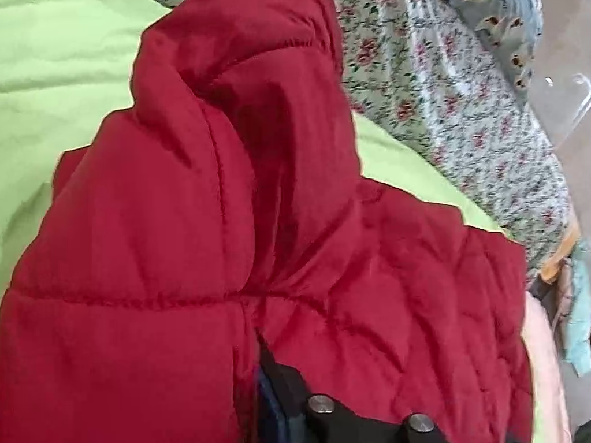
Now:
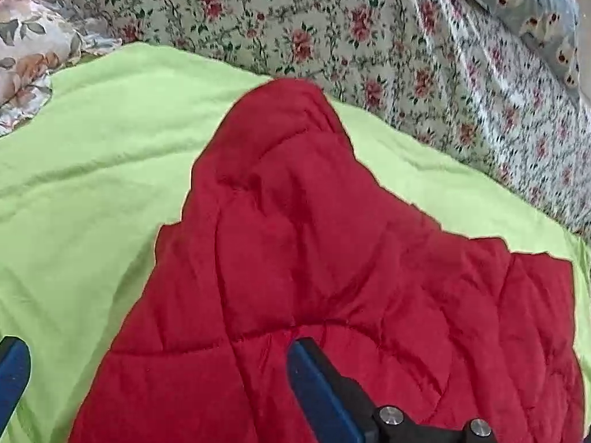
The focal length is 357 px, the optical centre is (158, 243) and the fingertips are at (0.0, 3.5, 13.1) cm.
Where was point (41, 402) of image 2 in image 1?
out of view
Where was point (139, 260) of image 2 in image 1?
[31, 196]
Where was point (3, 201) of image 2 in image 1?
out of view
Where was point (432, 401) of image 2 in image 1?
[392, 378]
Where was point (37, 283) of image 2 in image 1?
out of view
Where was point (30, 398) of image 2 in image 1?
out of view
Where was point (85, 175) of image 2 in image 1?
out of view
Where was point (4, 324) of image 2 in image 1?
out of view
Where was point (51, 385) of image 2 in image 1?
out of view
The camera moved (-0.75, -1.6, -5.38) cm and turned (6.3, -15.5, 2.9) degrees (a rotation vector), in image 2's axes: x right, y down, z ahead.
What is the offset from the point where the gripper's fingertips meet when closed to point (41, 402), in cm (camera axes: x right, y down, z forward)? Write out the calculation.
Same point in image 1: out of view, so can't triangulate
Estimated depth ≈ 21.1 cm
Right of the camera ≈ -7.8 cm
Down from the camera ≈ 10.6 cm
Offset = (right, down, depth) − fingertips = (-7.8, 10.6, 21.1) − (0.0, 3.5, 13.1) = (-7.8, 7.1, 8.0) cm
Would the fingertips close on that exact spot? no
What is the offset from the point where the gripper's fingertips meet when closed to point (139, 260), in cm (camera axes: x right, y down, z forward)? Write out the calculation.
Same point in image 1: (31, 196)
Lens distortion: small
Without the rotation = (31, 196) rotated by (-6.3, 15.5, -2.9) degrees = (132, 241)
Shift in y = 241 − 260 = -19 px
Pixels from centre = 241 − 243 = -2 px
Depth = (focal length × move down − pixels from centre × move ahead) ÷ shift = (357 × (-1.6) − (-2) × (-5.38)) ÷ (-19) = (-571.2 − 10.76) ÷ (-19) = -581.96 ÷ (-19) = 30.6 cm
Right of the camera = (x − centre x) × depth ÷ focal length = (139 − 158) × 30.6 ÷ 357 = -1.6 cm
Down from the camera = (y − centre y) × depth ÷ focal length = (260 − 243) × 30.6 ÷ 357 = 1.5 cm
Offset = (right, down, depth) − fingertips = (-1.6, 1.5, 30.6) − (0.0, 3.5, 13.1) = (-1.6, -2.0, 17.5) cm
Would the fingertips close on that exact spot? no
